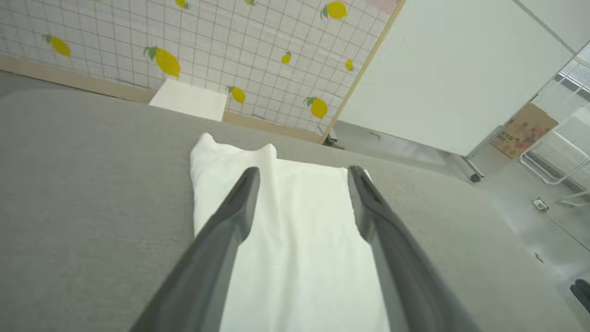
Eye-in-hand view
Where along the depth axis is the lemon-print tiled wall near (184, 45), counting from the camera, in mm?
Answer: The distance from the camera to the lemon-print tiled wall near (184, 45) is 760 mm.
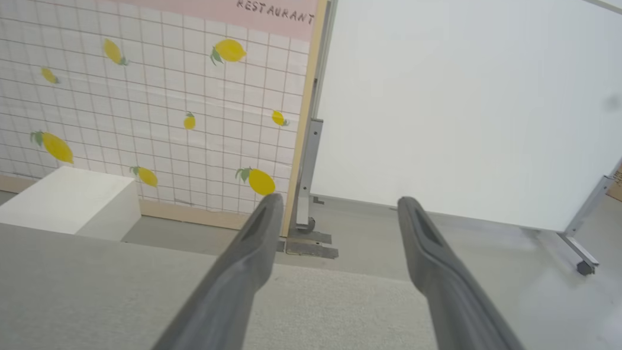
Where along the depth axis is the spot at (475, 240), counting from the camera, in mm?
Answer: The distance from the camera to the spot at (475, 240) is 1133 mm.
